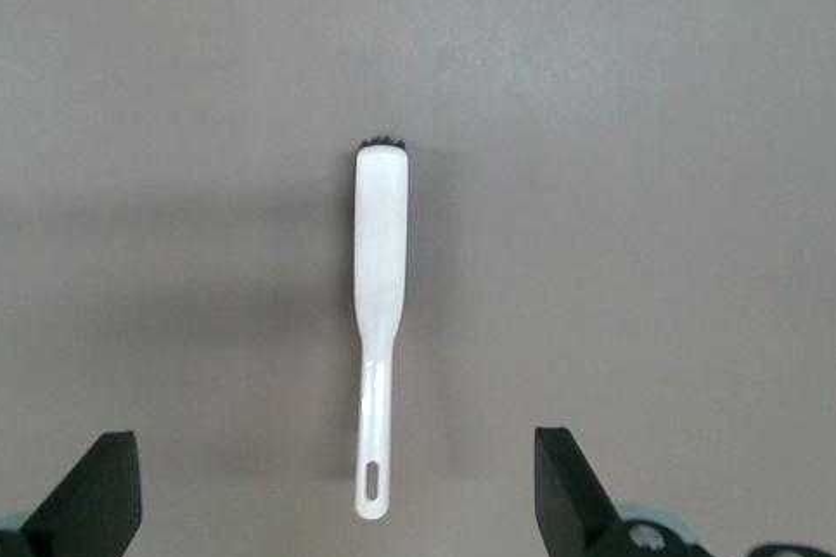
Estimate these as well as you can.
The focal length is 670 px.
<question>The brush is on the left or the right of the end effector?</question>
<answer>right</answer>
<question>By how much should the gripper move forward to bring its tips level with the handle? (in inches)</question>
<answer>13.1 inches</answer>
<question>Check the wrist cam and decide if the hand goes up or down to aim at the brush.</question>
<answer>up</answer>
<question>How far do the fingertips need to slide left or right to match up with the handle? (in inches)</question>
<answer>right by 0.3 inches</answer>
